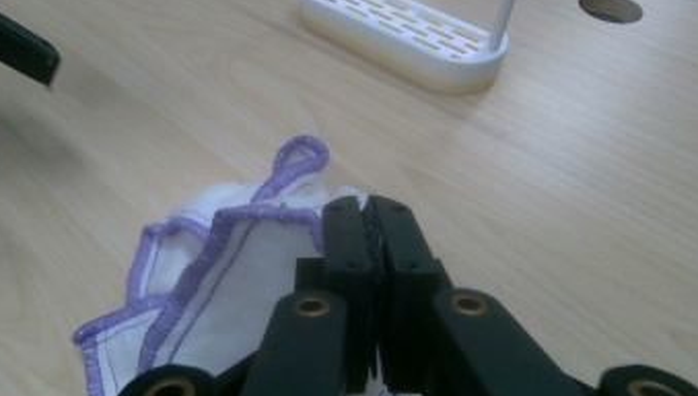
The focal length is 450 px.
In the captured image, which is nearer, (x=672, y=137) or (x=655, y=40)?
(x=672, y=137)

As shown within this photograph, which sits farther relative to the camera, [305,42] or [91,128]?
[305,42]

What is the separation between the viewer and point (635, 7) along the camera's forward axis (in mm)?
388

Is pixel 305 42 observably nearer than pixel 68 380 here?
No

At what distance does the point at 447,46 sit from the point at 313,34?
10.1 cm

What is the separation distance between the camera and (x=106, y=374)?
0.175m

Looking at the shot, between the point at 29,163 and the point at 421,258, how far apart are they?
264mm

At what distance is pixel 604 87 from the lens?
0.315 m

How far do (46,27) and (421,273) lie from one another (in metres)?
0.388

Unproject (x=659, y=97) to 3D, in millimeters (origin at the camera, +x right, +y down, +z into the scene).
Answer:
(206, -66, 310)

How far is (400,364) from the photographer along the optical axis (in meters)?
0.078

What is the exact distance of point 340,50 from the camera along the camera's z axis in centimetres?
33.0

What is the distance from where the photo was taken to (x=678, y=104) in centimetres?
30.6

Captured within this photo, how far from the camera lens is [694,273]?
0.226 m

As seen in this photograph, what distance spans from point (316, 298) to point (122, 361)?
14.5 centimetres

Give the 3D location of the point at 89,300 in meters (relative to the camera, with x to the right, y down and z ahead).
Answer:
(-0.121, 0.048, 0.200)

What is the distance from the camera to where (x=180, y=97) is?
0.291m
